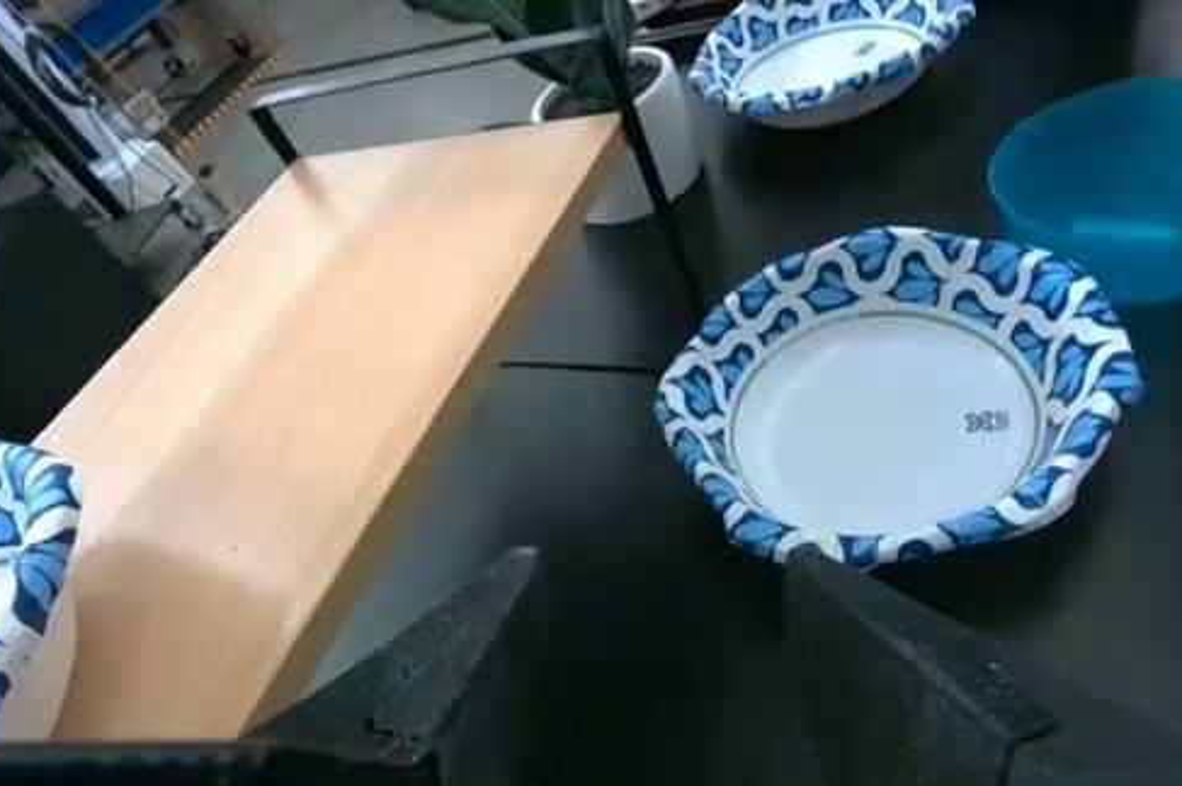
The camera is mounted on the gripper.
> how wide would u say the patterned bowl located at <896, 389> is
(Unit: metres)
approx. 0.175 metres
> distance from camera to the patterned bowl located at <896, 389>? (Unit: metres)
approx. 0.357 metres
